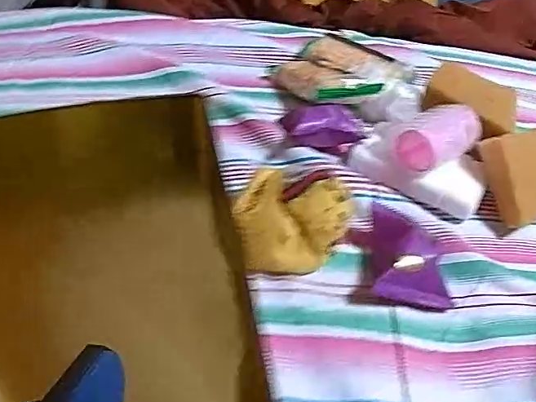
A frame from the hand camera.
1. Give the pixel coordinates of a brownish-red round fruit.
no brownish-red round fruit visible
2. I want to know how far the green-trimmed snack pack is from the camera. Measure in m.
about 0.397 m
